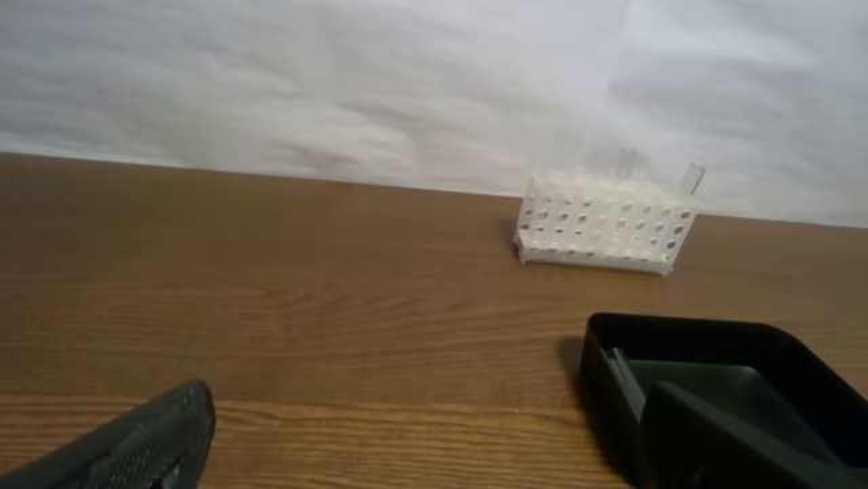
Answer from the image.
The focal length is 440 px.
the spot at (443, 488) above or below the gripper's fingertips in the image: Below.
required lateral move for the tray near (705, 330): Right.
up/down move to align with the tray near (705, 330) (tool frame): Down: 15 centimeters.
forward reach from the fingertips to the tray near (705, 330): 23 centimeters.
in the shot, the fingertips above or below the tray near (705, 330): Below.
